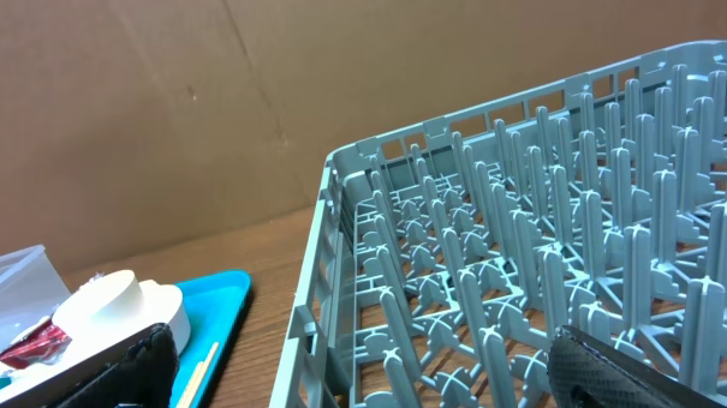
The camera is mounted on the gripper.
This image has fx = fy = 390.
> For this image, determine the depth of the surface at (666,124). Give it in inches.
16.7 in
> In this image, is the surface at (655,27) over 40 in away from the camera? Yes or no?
no
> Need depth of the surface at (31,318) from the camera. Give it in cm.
52.2 cm
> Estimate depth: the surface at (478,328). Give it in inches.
9.5 in
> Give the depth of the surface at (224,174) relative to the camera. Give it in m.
0.626 m
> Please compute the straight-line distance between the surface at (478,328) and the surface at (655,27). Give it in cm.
52.6 cm
